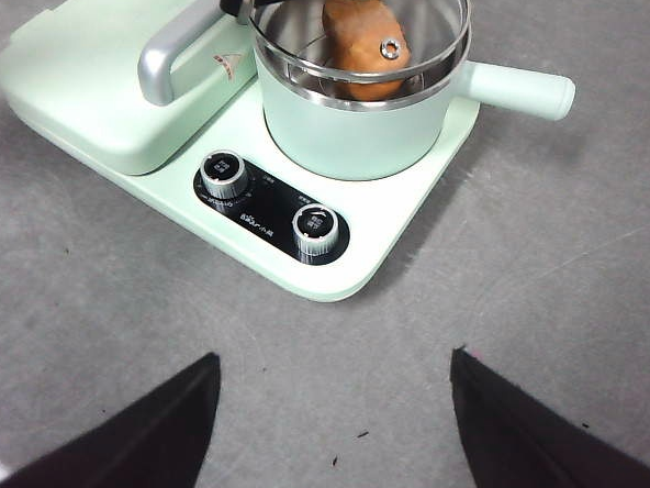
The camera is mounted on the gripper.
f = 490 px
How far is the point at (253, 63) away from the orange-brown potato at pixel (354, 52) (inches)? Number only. 4.4
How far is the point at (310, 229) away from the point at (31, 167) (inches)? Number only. 11.3
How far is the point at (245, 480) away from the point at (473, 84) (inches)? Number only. 12.8
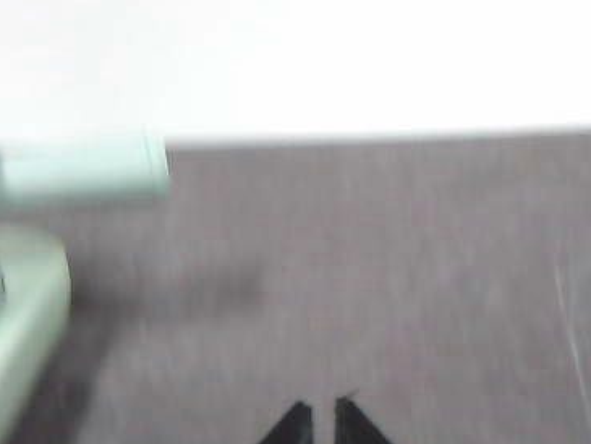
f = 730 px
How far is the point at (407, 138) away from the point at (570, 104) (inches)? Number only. 6.5
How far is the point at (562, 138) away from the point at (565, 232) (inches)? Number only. 8.9
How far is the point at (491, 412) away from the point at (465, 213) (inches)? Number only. 9.5
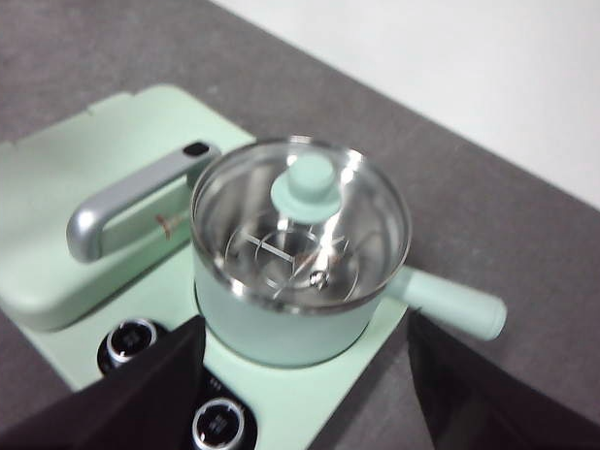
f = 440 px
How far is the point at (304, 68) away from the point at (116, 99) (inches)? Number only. 13.9
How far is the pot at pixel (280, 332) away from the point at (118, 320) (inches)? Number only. 5.1
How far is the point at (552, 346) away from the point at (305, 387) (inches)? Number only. 10.8
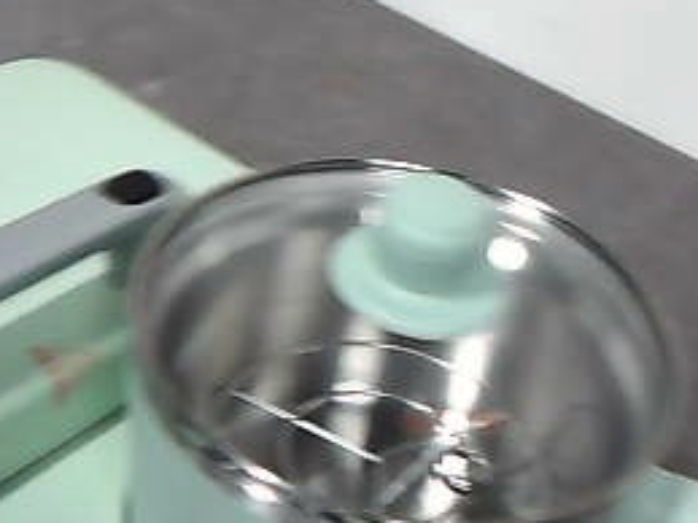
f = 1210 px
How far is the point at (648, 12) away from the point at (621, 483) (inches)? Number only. 18.7
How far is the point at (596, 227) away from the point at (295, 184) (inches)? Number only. 12.5
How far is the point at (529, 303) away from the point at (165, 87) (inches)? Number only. 14.7
